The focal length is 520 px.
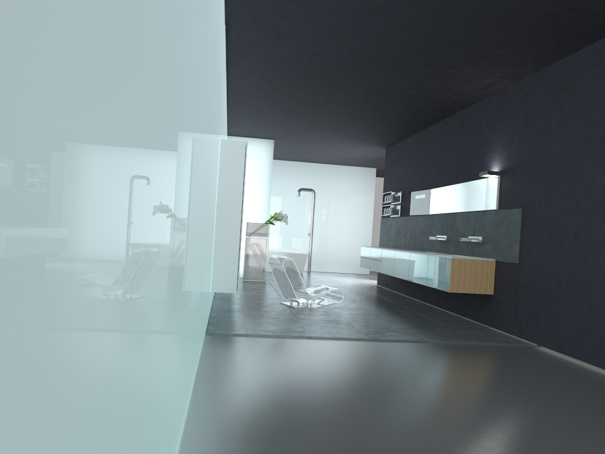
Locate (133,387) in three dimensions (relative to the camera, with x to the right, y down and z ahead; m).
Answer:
(-0.41, 0.36, 1.27)

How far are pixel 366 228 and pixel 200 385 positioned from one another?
1455 cm

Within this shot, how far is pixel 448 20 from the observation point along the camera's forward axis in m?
5.90

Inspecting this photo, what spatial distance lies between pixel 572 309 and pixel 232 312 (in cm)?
472

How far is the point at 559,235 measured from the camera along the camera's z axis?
668 cm

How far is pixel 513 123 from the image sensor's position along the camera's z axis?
26.1ft

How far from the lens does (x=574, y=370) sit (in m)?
5.73

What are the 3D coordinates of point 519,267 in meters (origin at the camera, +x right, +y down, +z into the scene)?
(3.13, 0.42, 7.55)

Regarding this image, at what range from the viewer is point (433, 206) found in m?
10.8

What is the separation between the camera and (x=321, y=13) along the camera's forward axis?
5943 mm

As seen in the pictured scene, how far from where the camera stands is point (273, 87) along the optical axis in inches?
359

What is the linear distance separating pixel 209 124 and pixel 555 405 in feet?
12.1

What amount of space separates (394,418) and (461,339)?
11.8ft

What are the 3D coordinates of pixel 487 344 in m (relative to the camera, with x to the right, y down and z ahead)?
(2.45, 1.40, 6.94)

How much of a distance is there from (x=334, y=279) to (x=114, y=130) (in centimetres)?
1463

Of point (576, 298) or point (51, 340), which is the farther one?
point (576, 298)

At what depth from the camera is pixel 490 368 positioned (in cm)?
558

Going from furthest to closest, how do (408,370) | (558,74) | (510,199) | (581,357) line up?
1. (510,199)
2. (558,74)
3. (581,357)
4. (408,370)

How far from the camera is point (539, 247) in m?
7.11

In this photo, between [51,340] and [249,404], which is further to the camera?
[249,404]

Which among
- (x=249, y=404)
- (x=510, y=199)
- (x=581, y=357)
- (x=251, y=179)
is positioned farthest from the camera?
(x=251, y=179)

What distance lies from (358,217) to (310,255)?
2.37 m

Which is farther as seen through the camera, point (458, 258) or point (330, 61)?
point (458, 258)
